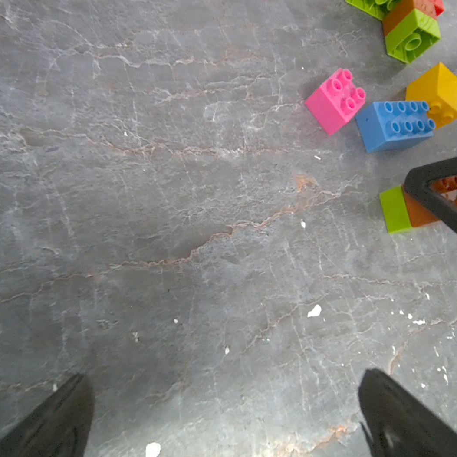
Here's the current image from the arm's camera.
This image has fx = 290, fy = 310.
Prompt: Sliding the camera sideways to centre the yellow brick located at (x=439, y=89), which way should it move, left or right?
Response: Right

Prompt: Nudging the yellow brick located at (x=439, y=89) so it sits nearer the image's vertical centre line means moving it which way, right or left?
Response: Left

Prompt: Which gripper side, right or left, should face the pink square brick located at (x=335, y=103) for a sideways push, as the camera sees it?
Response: Right

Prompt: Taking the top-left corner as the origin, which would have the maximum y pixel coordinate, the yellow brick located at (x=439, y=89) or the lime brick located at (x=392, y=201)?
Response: The lime brick

